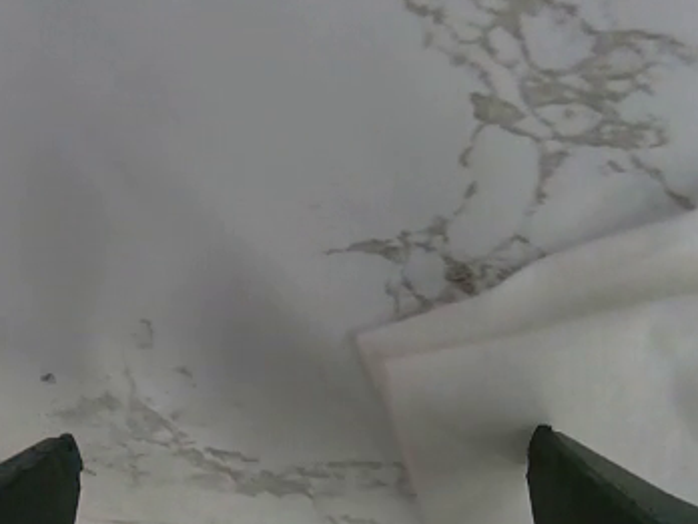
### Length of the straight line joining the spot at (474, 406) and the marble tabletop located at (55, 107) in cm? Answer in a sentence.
The distance from the spot at (474, 406) to the marble tabletop located at (55, 107) is 9.8 centimetres.

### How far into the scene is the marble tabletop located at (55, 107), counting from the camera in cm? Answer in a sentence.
From the look of it, the marble tabletop located at (55, 107) is 14.7 centimetres from the camera.

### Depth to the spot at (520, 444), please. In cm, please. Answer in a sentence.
The z-distance from the camera to the spot at (520, 444) is 15.7 centimetres.

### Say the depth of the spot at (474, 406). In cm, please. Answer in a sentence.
The z-distance from the camera to the spot at (474, 406) is 15.4 centimetres.

